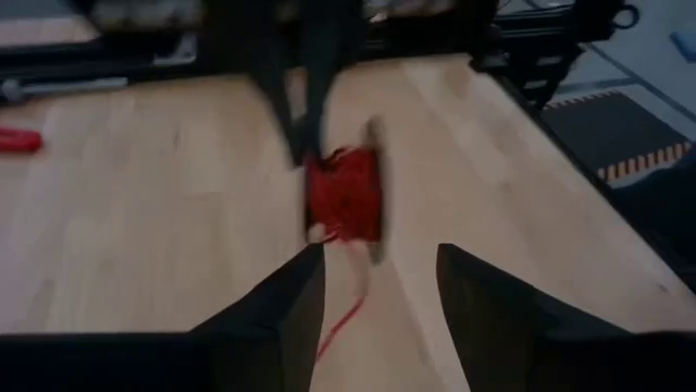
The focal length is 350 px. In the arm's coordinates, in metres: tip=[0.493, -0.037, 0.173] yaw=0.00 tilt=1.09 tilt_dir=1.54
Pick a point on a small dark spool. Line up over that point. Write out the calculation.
Small dark spool: at (343, 196)
Where the gripper would land: below the picture
Error right in the picture: about -0.012 m
Error up in the picture: about 0.036 m
Picture right, in the arm's axes = (cos(yaw), sin(yaw)) = (cos(0.00), sin(0.00)) = (1.000, 0.000)
Picture up, in the arm's axes = (-sin(yaw), cos(yaw)) = (0.000, 1.000)
Move = error right * picture right + error up * picture up = -0.012 * (1.000, 0.000) + 0.036 * (0.000, 1.000) = (-0.012, 0.036) m
Target = tip + move = (0.493, -0.037) + (-0.012, 0.036) = (0.481, -0.001) m
Distance to move = sqrt((-0.012)^2 + 0.036^2) = 0.038 m
Lined up before the move (within 0.02 m)? 0.038 >= 0.02, so no
